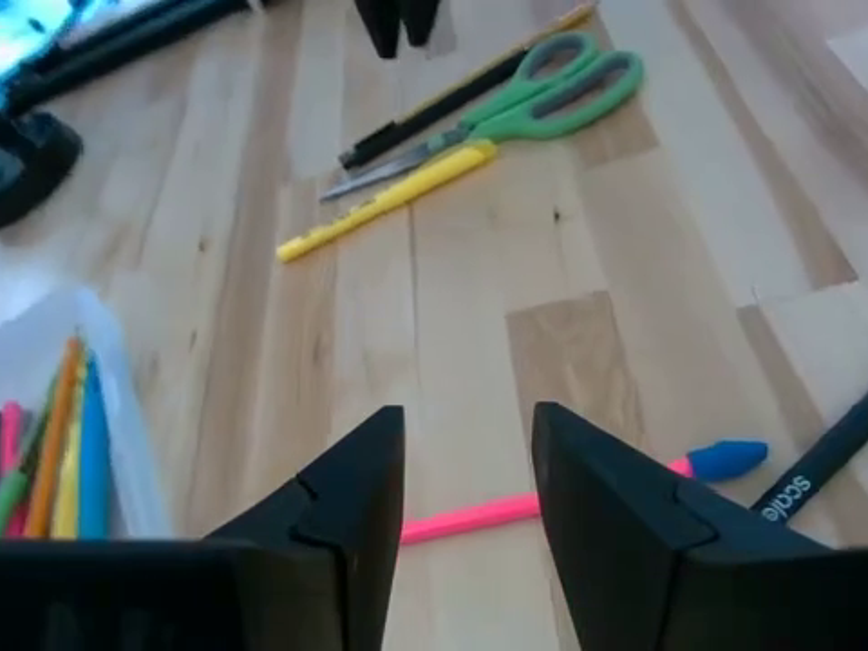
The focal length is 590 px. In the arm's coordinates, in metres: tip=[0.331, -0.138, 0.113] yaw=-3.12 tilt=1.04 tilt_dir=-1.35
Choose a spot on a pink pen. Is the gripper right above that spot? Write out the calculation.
Pink pen: at (467, 518)
Going straight down, the gripper lands at: (564, 591)
Offset right in the picture ≈ -0.031 m
Offset up in the picture ≈ 0.028 m
Picture right, in the arm's axes = (cos(yaw), sin(yaw)) = (cos(-3.12), sin(-3.12)) = (-1.000, -0.022)
Picture up, in the arm's axes = (-sin(yaw), cos(yaw)) = (0.022, -1.000)
Move = offset right * picture right + offset up * picture up = -0.031 * (-1.000, -0.022) + 0.028 * (0.022, -1.000) = (0.032, -0.027) m
Goal = tip + move = (0.331, -0.138) + (0.032, -0.027) = (0.363, -0.165) m
Distance to move = sqrt(0.032^2 + (-0.027)^2) = 0.042 m
Lined up (within 0.02 m)? 0.042 >= 0.02, so no
